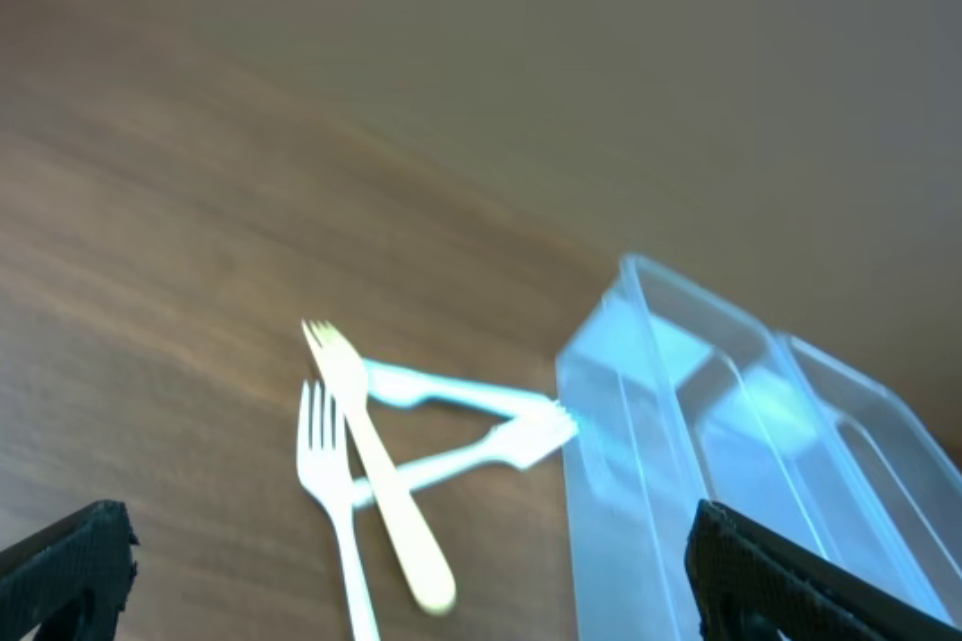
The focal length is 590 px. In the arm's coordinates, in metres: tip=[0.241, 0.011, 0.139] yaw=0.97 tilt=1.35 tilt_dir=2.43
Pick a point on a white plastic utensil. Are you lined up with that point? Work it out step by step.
White plastic utensil: at (424, 566)
Going straight down, the gripper lands: below the image
Error right in the image ≈ 0.079 m
Error up in the image ≈ 0.080 m
Image right, in the arm's axes = (cos(yaw), sin(yaw)) = (cos(0.97), sin(0.97)) = (0.565, 0.825)
Image up, in the arm's axes = (-sin(yaw), cos(yaw)) = (-0.825, 0.565)
Move = error right * image right + error up * image up = 0.079 * (0.565, 0.825) + 0.080 * (-0.825, 0.565) = (-0.021, 0.110) m
Goal = tip + move = (0.241, 0.011) + (-0.021, 0.110) = (0.220, 0.121) m
Distance to move = sqrt((-0.021)^2 + 0.110^2) = 0.112 m
Lined up (within 0.02 m)? 0.112 >= 0.02, so no
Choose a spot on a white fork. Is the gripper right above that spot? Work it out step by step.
White fork: at (322, 437)
Going straight down, the gripper lands: below the image
Error right in the image ≈ 0.024 m
Error up in the image ≈ 0.138 m
Image right, in the arm's axes = (cos(yaw), sin(yaw)) = (cos(0.97), sin(0.97)) = (0.565, 0.825)
Image up, in the arm's axes = (-sin(yaw), cos(yaw)) = (-0.825, 0.565)
Move = error right * image right + error up * image up = 0.024 * (0.565, 0.825) + 0.138 * (-0.825, 0.565) = (-0.100, 0.098) m
Goal = tip + move = (0.241, 0.011) + (-0.100, 0.098) = (0.141, 0.109) m
Distance to move = sqrt((-0.100)^2 + 0.098^2) = 0.140 m
Lined up (within 0.02 m)? 0.140 >= 0.02, so no
